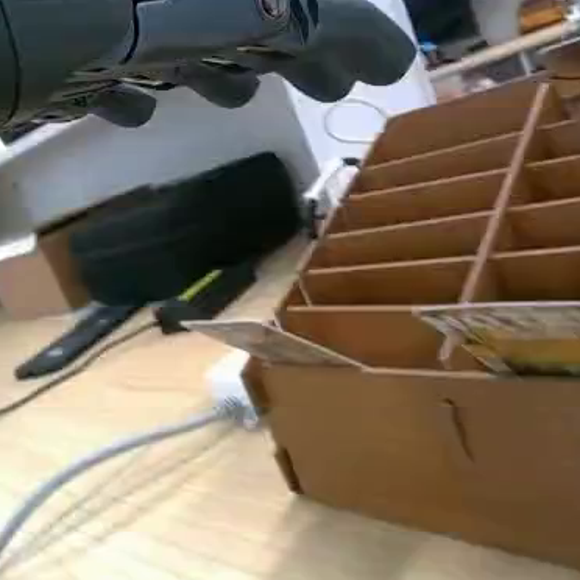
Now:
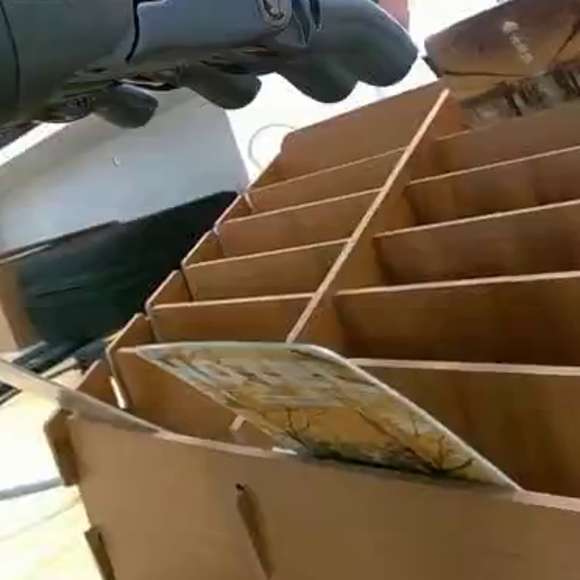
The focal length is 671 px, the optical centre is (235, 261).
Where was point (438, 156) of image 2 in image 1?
[547, 142]
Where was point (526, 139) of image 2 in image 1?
out of view
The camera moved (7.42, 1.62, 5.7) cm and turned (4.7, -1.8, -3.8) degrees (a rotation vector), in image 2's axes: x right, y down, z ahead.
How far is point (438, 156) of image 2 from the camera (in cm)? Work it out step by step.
In image 1: (547, 142)
Lens distortion: small
With the camera's turn undone = (547, 142) rotated by (-4.7, 1.8, 3.8) degrees = (575, 218)
Disparity in x = 575 - 438 = 137 px
Pixels from centre = 575 - 235 = 340 px
Depth = (focal length * move right - pixels from centre * move ahead) / disparity = (671 * 7.42 - 340 * 5.7) / 137 = (4978.82 - 1938) / 137 = 3040.82 / 137 = 22.2 cm
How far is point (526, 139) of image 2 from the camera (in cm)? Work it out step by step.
In image 1: out of view, so can't triangulate
Depth by eye ~ 19.9 cm
